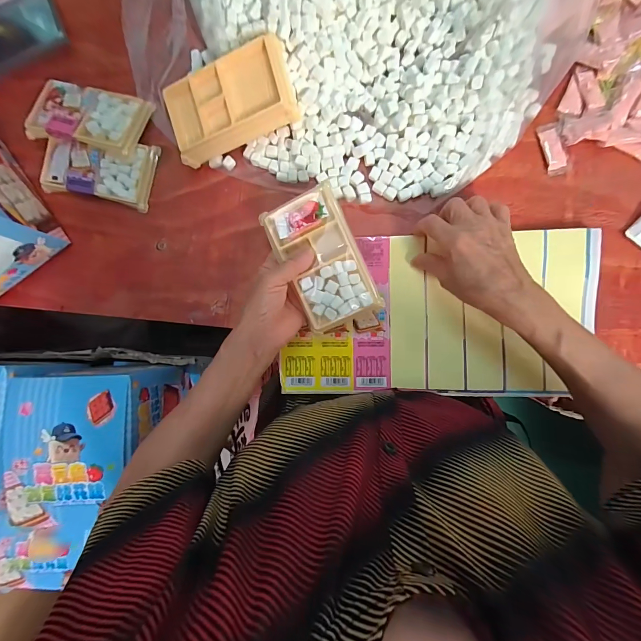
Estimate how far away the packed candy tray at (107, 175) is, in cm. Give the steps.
Edges: (43, 158), (153, 181)
Real span: about 13.4 cm
Apparent span = sqrt((153 - 43)^2 + (181 - 158)^2) = 112 px
Focal length: about 330 px
Depth = focal length * real span / apparent span = 330 * 13.4 / 112 = 39.5 cm
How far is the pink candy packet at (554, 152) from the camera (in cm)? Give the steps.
Edges: (546, 125), (560, 174)
Real span: about 5.4 cm
Apparent span = sqrt((560 - 546)^2 + (174 - 125)^2) = 51 px
Depth = focal length * real span / apparent span = 330 * 5.4 / 51 = 34.9 cm
